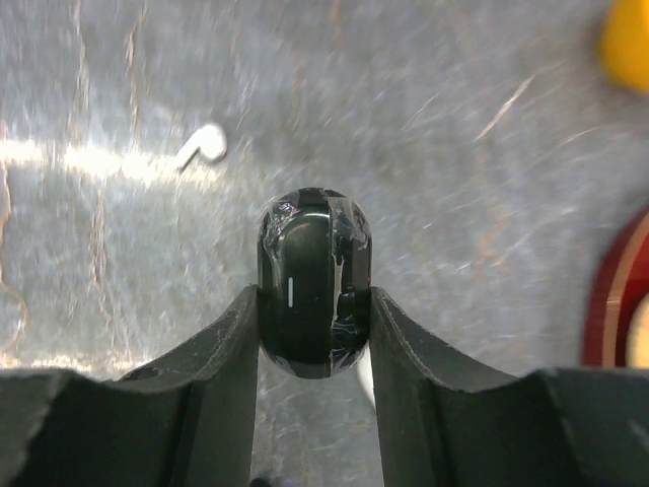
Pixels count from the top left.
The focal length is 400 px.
depth reading for the grey desk @ 456,152: 0.27 metres.
the glossy black rounded charging case @ 312,289–the small white stemmed earbud @ 204,147 distance: 0.13 metres.
camera-to-glossy black rounded charging case @ 312,289 distance: 0.13 metres.
camera depth of the spot at pixel 226,357: 0.09 metres.
